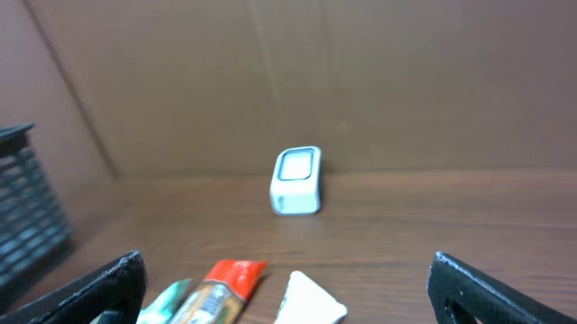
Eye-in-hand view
With depth held fixed, what translation aligns the gripper with the packet at <213, 305> (centimeters)? Leave out the unit. Use signs: + is right and up.
[-9.4, -25.1]
Robot self-check: advance 40 cm in gripper direction; still short of the packet at <213, 305>? Yes or no?
no
